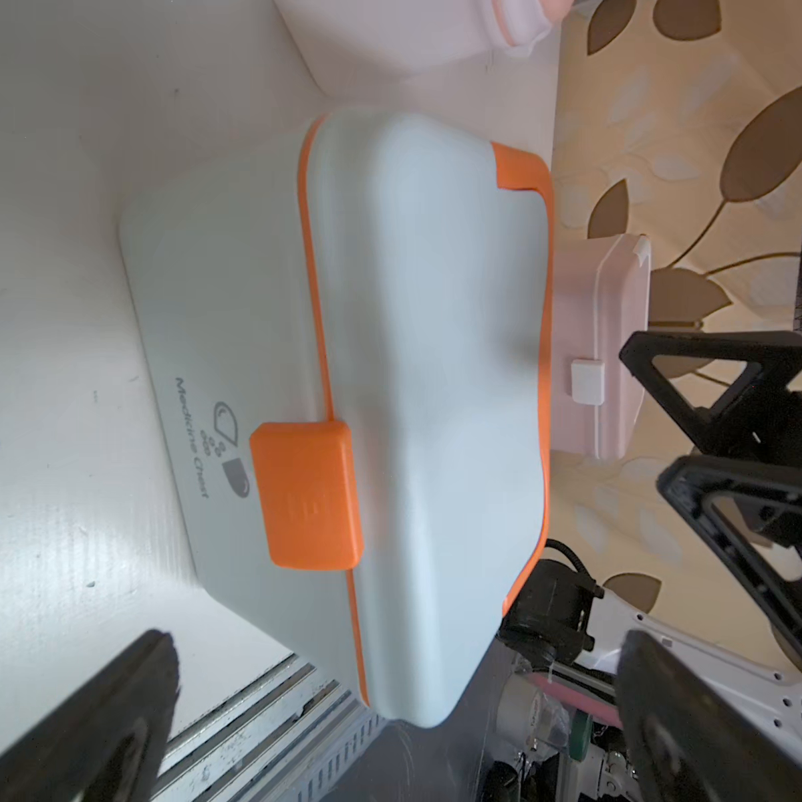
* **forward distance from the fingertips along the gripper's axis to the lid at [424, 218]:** 0.08m
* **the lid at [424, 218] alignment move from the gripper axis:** right: 0.01m, then up: 0.07m
